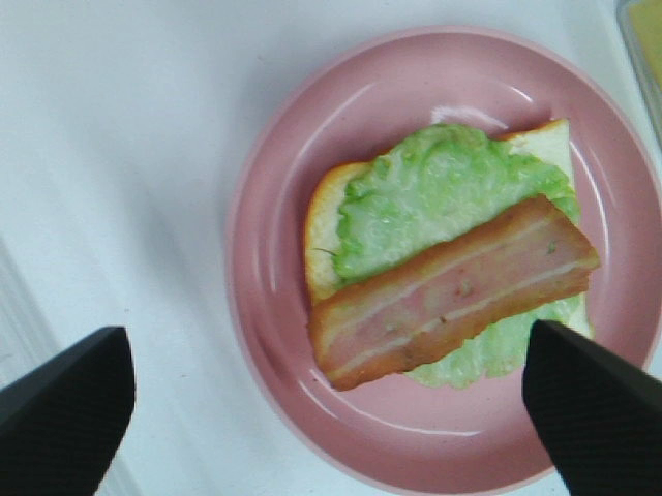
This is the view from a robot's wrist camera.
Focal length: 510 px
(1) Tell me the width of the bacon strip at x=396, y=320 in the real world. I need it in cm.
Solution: Approx. 4.2 centimetres.
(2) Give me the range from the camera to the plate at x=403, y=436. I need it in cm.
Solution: Approx. 24.8 centimetres.
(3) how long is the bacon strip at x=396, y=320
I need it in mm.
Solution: Approx. 126 millimetres.
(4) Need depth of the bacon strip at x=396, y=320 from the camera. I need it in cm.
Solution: Approx. 21.8 centimetres.
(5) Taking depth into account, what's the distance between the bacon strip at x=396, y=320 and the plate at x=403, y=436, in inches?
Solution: Approx. 2.7 inches.
